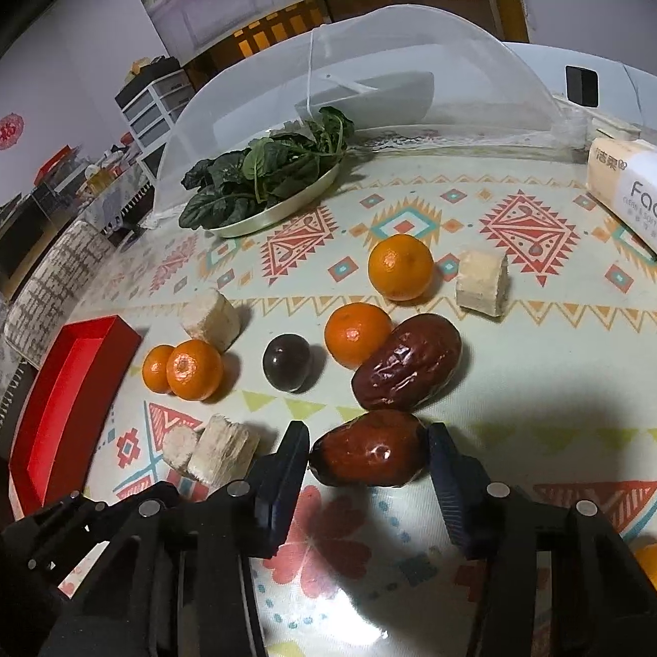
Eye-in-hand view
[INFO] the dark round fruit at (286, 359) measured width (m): 0.024
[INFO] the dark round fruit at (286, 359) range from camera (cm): 14.6
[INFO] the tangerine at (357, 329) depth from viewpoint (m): 0.136
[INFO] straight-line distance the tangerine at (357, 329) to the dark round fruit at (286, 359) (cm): 3.8
